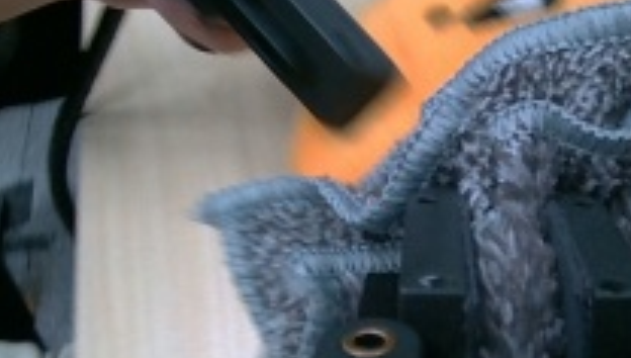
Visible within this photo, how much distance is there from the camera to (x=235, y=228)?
0.338ft

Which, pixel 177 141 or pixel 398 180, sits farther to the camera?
pixel 177 141

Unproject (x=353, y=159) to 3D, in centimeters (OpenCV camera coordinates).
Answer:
(0.8, -0.4, 12.6)

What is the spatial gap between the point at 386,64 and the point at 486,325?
0.216ft

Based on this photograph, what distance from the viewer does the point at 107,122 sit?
1.154 feet

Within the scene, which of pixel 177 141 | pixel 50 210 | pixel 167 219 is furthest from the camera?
pixel 50 210

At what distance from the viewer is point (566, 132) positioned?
0.293ft

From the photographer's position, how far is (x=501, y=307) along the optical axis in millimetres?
78

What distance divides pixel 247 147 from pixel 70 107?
106 millimetres

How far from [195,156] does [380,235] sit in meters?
0.224

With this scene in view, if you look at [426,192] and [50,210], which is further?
[50,210]

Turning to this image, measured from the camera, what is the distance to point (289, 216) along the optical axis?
10.0 centimetres

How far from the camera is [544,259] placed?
0.269 ft

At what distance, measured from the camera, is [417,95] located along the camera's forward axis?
0.129 m

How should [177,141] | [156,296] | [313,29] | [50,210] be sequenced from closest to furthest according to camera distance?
1. [313,29]
2. [156,296]
3. [177,141]
4. [50,210]

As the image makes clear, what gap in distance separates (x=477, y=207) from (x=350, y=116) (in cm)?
4.6

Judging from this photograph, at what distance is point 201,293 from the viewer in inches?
9.89

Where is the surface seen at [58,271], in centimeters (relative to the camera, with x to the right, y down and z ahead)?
(-46.7, 17.3, 132.5)

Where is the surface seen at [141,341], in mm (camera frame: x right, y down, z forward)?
(-59, 57, 243)

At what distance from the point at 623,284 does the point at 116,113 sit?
0.320 metres

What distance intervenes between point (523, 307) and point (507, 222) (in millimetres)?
12

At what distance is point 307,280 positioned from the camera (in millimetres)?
96

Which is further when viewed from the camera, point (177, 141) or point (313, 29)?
point (177, 141)
